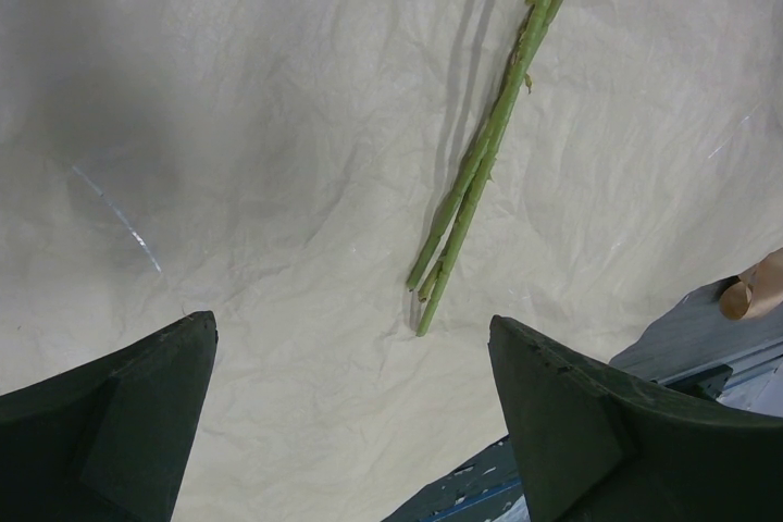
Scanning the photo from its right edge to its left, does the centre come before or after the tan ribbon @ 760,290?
after

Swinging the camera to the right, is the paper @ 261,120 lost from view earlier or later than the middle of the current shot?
earlier

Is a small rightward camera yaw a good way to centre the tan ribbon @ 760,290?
yes

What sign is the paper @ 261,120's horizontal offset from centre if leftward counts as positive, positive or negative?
positive

